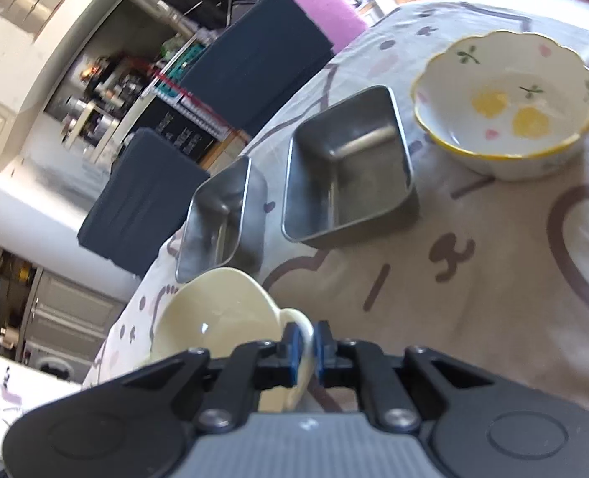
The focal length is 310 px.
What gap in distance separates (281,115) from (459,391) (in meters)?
0.44

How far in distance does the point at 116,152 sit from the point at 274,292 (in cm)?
182.3

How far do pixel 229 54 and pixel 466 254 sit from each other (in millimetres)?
769

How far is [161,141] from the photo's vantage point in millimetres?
725

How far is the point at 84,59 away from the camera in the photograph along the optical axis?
56.05 inches

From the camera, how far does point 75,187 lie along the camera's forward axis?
1.91 meters

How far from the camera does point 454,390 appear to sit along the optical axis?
0.06m

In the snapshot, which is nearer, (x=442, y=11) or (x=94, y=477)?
(x=94, y=477)

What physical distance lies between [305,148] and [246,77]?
0.61m

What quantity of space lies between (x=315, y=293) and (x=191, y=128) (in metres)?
1.76

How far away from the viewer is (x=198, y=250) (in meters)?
0.35

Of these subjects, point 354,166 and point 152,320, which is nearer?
point 354,166

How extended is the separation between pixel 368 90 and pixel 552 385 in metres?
0.26

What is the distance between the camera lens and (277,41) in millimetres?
723

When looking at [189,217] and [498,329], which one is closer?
[498,329]

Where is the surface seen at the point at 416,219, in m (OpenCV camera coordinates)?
(0.090, -0.015, 0.216)

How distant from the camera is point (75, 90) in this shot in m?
1.49

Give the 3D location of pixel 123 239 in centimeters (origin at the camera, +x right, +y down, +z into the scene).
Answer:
(-47.9, -0.5, 77.9)

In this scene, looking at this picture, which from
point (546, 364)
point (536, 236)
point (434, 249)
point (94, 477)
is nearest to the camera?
point (94, 477)

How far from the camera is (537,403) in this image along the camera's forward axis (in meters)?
0.05

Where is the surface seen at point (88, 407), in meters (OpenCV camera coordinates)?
(-0.049, 0.038, 0.053)

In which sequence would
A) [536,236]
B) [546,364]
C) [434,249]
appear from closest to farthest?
[546,364], [536,236], [434,249]

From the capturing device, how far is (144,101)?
1.50 meters
